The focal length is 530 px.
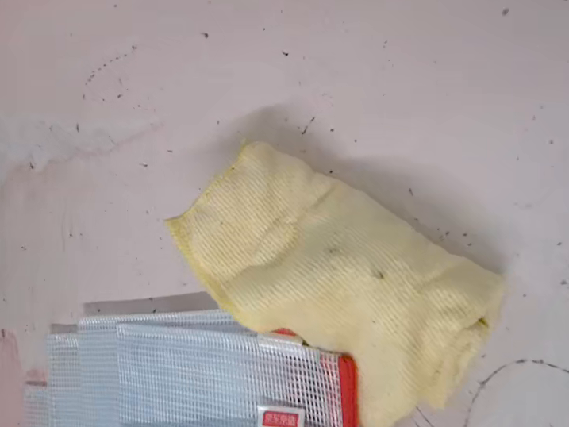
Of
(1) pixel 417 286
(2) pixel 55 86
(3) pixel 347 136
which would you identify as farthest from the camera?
(2) pixel 55 86

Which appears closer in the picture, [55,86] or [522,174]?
[522,174]

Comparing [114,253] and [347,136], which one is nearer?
[347,136]

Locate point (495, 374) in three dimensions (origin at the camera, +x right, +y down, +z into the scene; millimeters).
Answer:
(98, 70, 264)

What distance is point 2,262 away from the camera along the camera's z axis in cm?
42.8

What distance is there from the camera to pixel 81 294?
0.39 m

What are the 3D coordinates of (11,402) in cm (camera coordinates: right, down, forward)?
(-21.5, 13.7, 41.5)

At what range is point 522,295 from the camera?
0.26 metres

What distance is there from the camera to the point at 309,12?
1.024 ft

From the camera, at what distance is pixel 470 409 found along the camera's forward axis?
0.27m

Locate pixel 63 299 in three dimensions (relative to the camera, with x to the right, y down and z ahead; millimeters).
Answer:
(-167, 59, 394)

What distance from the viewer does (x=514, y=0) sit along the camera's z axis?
0.26 meters

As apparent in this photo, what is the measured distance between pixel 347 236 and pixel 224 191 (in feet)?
0.23

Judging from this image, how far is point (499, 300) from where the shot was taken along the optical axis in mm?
253

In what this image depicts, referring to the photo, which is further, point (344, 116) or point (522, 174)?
point (344, 116)

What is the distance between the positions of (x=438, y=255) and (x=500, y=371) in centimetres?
6.1

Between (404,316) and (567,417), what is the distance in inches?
3.34

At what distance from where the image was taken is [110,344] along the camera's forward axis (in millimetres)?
369

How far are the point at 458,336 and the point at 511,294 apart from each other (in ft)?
0.13

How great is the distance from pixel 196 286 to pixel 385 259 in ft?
0.47

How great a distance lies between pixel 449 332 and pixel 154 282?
0.653 ft

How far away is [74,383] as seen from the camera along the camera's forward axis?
385 millimetres

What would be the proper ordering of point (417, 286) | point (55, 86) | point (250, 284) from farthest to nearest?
point (55, 86) > point (250, 284) > point (417, 286)
